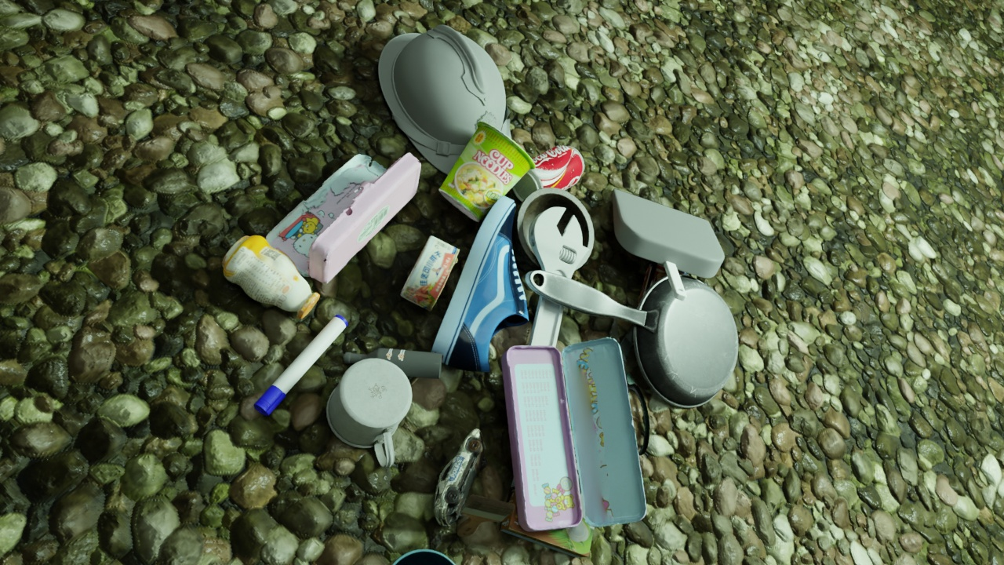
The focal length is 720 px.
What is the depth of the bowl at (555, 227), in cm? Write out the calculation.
Endpoints: (556, 188), (556, 273)
Actual size ≈ 11.8 cm
Apparent size = 273 - 188 = 85 px
Depth = focal length * actual size / apparent size = 720 * 11.8 / 85 = 100.0 cm
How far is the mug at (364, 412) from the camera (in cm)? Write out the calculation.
Endpoints: (382, 359), (355, 447)
Actual size ≈ 10.2 cm
Apparent size = sqrt((382 - 355)^2 + (447 - 359)^2) = 92 px
Depth = focal length * actual size / apparent size = 720 * 10.2 / 92 = 79.8 cm
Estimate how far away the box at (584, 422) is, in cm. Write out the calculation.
Endpoints: (574, 343), (595, 527)
Actual size ≈ 21.4 cm
Apparent size = sqrt((595 - 574)^2 + (527 - 343)^2) = 185 px
Depth = focal length * actual size / apparent size = 720 * 21.4 / 185 = 83.3 cm
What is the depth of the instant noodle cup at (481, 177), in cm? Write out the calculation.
Endpoints: (512, 139), (459, 211)
Actual size ≈ 11.9 cm
Apparent size = sqrt((512 - 459)^2 + (211 - 139)^2) = 89 px
Depth = focal length * actual size / apparent size = 720 * 11.9 / 89 = 96.3 cm
